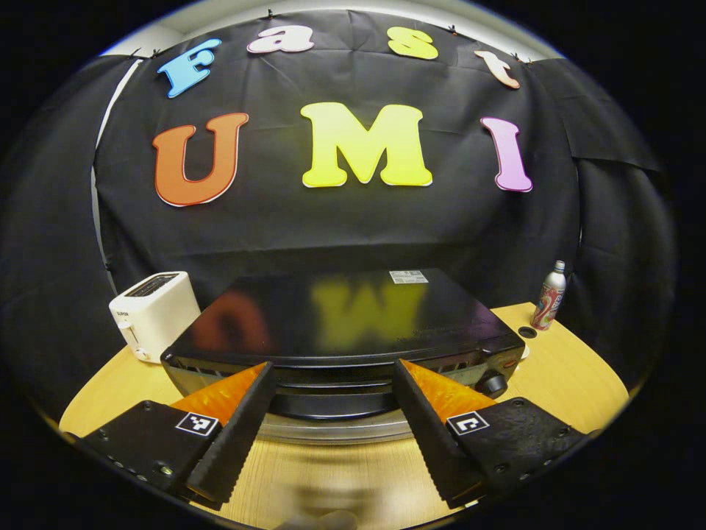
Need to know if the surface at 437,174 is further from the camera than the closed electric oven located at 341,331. Yes.
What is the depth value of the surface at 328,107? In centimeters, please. Approximately 46.8 cm.
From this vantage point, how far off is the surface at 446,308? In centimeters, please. Approximately 20.4 cm.
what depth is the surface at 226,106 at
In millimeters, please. Approximately 421 mm.
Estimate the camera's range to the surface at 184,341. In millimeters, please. Approximately 149 mm.
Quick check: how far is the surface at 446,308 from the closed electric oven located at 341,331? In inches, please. Approximately 4.0 in.
